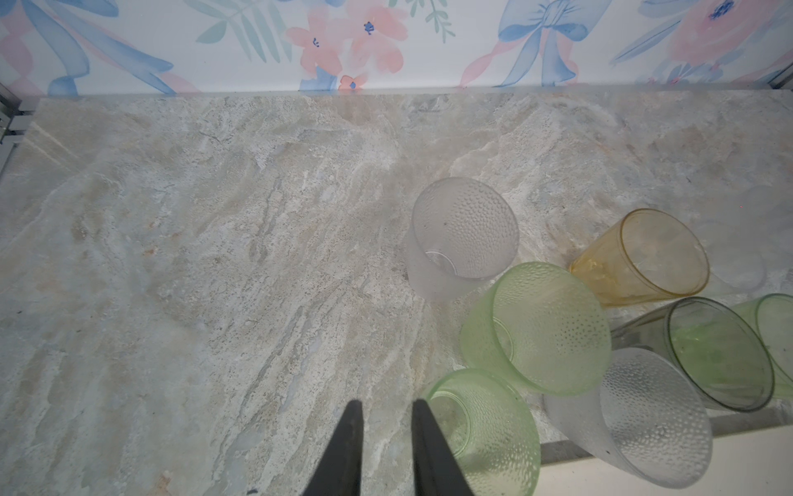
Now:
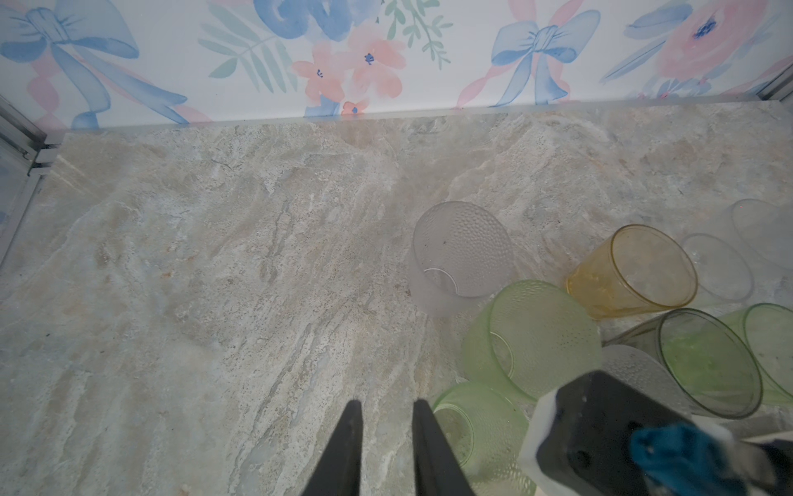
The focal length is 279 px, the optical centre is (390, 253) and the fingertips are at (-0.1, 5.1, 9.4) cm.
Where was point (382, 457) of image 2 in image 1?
[374, 445]
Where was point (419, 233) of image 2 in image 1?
[419, 212]
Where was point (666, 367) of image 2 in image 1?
[674, 361]
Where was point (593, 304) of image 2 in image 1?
[598, 291]
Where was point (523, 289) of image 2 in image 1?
[528, 272]
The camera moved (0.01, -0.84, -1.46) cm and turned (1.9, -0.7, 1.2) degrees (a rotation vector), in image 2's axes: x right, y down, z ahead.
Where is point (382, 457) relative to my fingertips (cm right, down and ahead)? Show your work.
Match in image 1: (374, 445)
Lens distortion: small
Without the rotation = (374, 445) rotated by (-1.9, 0.7, -1.2) degrees = (381, 459)
Shift in y = 459 - 457 = 2 px, too small to triangulate
Depth ≈ 23.5 cm
Right of the camera ≈ -0.7 cm
Down from the camera ≈ 16.1 cm
From the fingertips = (right, down, depth) - fingertips = (-0.7, 16.1, 23.5) - (-0.1, 5.1, 9.4) = (-0.6, 11.0, 14.1) cm
Between the fingers? no
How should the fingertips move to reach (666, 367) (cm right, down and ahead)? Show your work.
Match in image 1: (674, 361)
Lens distortion: small
Without the rotation = (674, 361) rotated by (-1.9, 0.7, -1.2) degrees = (687, 367)
Shift in x = 687 - 666 = 21 px
Pixels from centre = 687 - 390 = 297 px
Depth = (focal length · move right - pixels from centre · move ahead) / shift = (279 · 0.01 - 297 · (-1.46)) / 21 = (2.79 - (-433.62)) / 21 = 436.41 / 21 = 20.8 cm
Right of the camera ≈ 20.7 cm
Down from the camera ≈ 7.9 cm
From the fingertips = (right, down, depth) - fingertips = (20.7, 7.9, 20.8) - (-0.1, 5.1, 9.4) = (20.8, 2.8, 11.4) cm
Between the fingers? no
